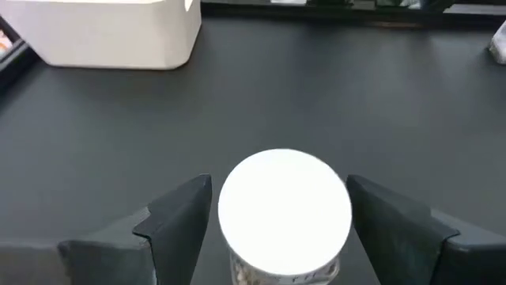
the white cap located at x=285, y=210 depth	81 millimeters
